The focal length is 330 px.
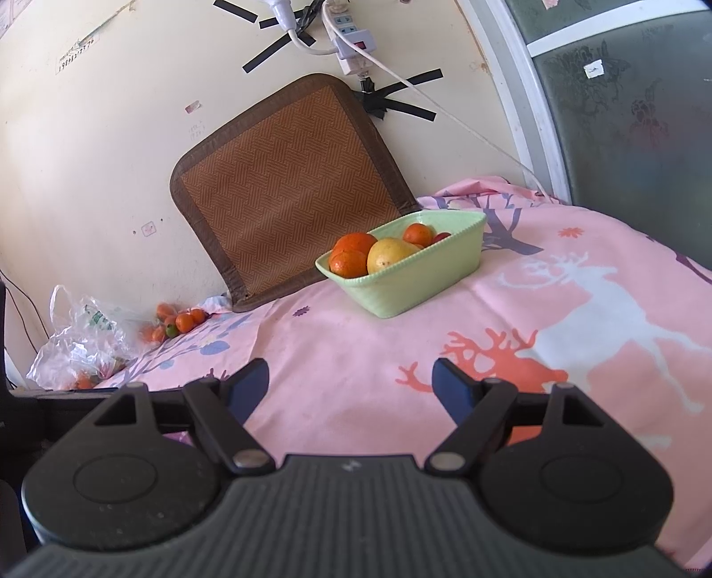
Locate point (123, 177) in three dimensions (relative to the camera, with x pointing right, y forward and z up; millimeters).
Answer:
(-472, 552, 226)

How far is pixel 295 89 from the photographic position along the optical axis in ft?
1.666

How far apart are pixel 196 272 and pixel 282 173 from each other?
0.895 ft

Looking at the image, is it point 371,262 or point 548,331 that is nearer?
point 548,331

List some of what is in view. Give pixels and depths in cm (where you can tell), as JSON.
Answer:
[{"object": "clear plastic bag", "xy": [84, 342]}, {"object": "brown woven mat", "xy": [285, 187], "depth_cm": 56.9}, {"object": "pale green basket", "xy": [413, 279], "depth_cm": 30.6}, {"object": "yellow fruit", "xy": [392, 254], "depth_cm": 31.6}]

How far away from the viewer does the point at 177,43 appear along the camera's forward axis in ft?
1.519

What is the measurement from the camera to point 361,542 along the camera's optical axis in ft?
0.122

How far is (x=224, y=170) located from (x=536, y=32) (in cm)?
59.1

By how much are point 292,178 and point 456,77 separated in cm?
37.2

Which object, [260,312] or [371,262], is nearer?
[371,262]

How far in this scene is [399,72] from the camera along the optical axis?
1.697ft

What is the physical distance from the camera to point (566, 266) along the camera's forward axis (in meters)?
0.267

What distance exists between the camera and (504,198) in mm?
520

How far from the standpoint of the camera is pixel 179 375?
39.8cm

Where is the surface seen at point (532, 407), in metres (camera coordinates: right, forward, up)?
(0.054, 0.082, -0.036)

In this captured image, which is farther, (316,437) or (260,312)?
(260,312)

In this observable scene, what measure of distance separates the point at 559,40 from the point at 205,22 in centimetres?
62.5

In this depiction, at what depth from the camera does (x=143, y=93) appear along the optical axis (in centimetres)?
49.4
